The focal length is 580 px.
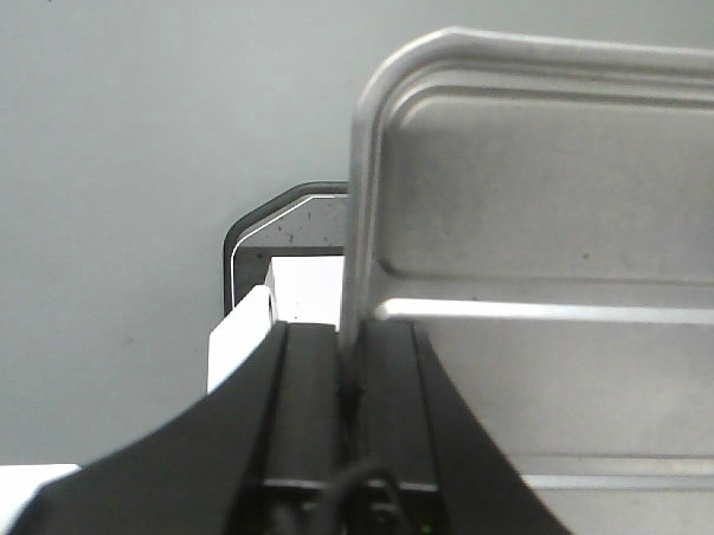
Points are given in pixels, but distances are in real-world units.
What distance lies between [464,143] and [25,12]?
129.1cm

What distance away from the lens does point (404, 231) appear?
12.9 centimetres

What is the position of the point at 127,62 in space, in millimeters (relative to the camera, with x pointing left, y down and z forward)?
(466, -417, 1145)

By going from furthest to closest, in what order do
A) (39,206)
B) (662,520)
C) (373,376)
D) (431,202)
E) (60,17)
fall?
(60,17) > (39,206) > (662,520) > (431,202) > (373,376)

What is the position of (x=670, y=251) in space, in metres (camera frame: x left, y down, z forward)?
(-0.073, -0.004, 0.137)

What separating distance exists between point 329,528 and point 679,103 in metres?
0.110

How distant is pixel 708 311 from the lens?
14.5 cm

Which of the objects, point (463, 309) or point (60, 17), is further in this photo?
point (60, 17)

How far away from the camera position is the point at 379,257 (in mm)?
129

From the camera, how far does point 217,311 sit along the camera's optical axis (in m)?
1.036

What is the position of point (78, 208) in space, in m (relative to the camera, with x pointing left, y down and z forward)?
(0.445, -0.094, 0.910)

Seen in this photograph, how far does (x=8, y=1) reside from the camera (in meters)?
1.098

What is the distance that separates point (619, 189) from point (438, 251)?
41 mm

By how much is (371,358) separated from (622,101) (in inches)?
2.93

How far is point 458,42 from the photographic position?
11.3 cm

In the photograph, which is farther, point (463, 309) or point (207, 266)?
point (207, 266)

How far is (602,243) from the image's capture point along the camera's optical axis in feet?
0.442

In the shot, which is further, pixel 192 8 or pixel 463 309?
pixel 192 8

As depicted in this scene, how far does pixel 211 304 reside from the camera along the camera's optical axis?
102.2cm

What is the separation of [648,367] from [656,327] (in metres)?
0.011

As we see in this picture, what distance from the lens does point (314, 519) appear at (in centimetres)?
7.7

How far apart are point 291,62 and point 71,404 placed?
0.715 metres

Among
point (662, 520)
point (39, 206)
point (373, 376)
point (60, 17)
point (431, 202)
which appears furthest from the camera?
point (60, 17)
